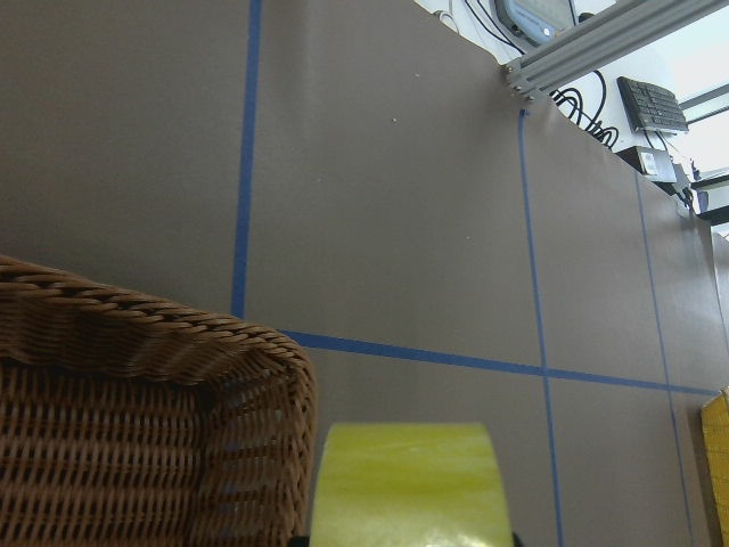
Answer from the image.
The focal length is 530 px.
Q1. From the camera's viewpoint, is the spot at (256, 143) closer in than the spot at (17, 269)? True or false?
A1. false

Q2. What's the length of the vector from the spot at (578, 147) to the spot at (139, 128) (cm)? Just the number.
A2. 67.9

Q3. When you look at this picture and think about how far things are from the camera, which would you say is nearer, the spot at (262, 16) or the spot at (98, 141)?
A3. spot at (98, 141)

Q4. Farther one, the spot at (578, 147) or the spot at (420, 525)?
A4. spot at (578, 147)

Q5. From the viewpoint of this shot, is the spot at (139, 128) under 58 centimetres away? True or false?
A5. true

